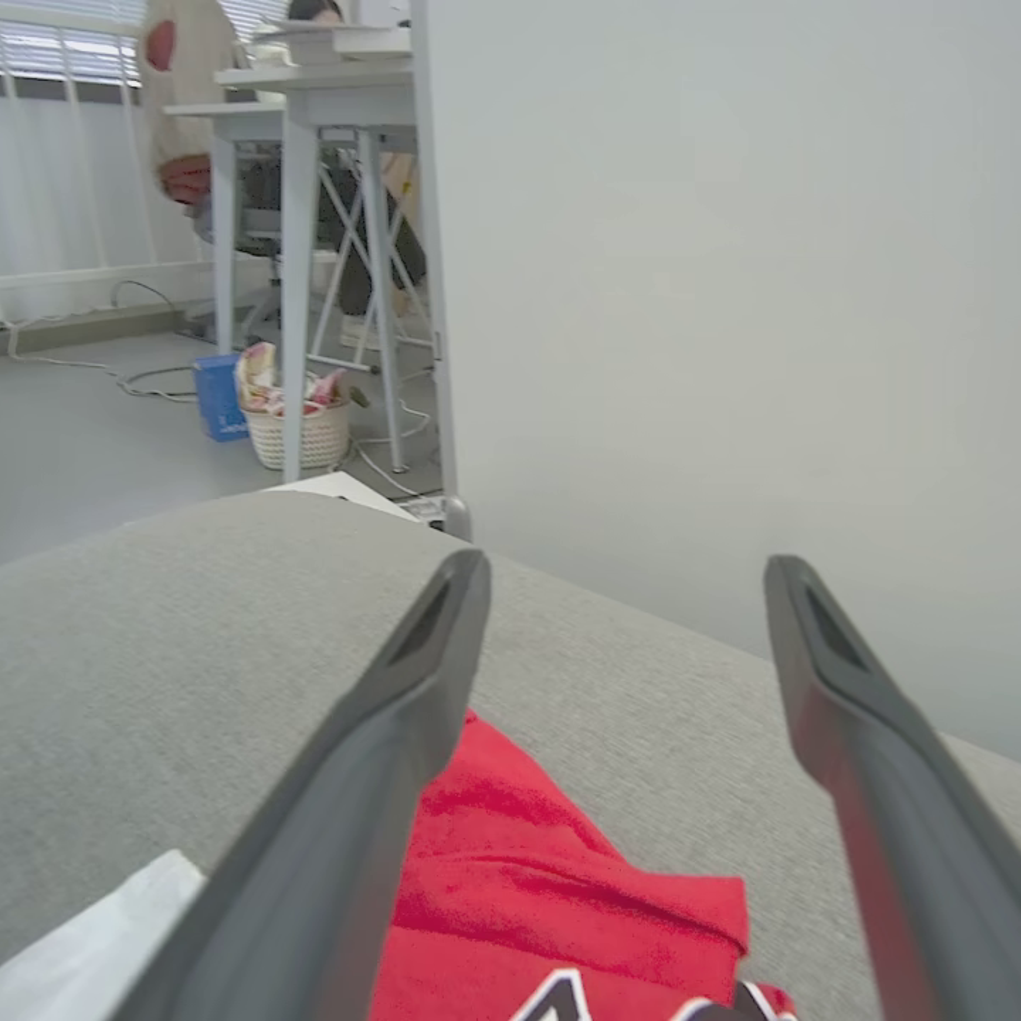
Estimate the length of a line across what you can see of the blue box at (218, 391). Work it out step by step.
Real span ≈ 21.8 cm
Endpoints: (213, 356), (226, 441)
Span in the image = √((226 - 213)² + (441 - 356)²) = 86 px
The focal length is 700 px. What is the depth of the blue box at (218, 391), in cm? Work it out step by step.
Depth = focal length · real span / span in the image = 700 · 21.8 / 86 = 177.4 cm
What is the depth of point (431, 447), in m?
1.778
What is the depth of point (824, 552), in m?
0.597
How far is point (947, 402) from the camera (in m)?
0.500
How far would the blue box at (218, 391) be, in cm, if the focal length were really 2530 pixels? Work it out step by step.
Depth = focal length · real span / span in the image = 2530 · 21.8 / 86 = 641.3 cm
